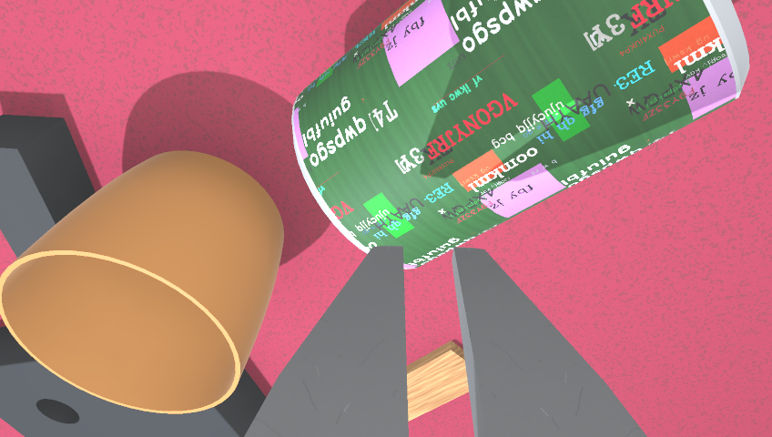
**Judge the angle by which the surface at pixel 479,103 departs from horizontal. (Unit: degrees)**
21

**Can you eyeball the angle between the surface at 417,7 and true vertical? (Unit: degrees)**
15

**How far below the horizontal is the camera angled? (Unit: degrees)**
53

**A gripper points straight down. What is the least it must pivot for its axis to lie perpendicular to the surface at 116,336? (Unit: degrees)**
88

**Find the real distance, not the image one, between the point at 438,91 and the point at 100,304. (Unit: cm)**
20

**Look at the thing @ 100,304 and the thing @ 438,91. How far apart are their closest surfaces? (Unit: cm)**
6

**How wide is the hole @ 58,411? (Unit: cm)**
3

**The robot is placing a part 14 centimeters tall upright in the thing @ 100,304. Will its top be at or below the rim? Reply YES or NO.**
NO

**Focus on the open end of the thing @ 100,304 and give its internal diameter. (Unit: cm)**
9

